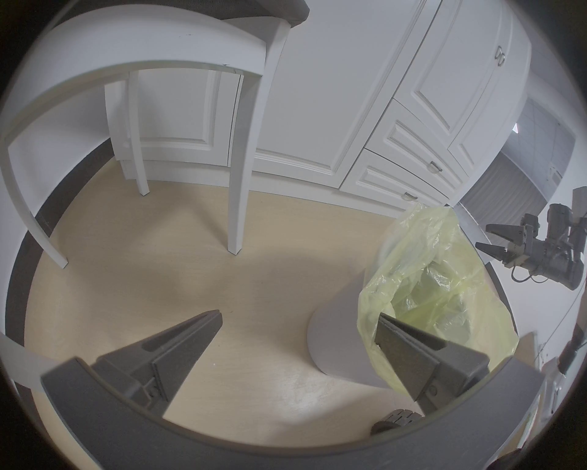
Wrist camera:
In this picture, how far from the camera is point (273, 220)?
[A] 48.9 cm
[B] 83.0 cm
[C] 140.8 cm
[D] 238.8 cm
A

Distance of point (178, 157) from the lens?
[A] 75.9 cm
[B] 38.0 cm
B

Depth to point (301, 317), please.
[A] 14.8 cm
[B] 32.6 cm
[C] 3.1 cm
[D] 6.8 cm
B

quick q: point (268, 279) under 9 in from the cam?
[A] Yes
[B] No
B

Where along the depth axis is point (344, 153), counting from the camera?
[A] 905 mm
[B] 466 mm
B

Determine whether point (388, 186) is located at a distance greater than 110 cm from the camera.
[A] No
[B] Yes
A

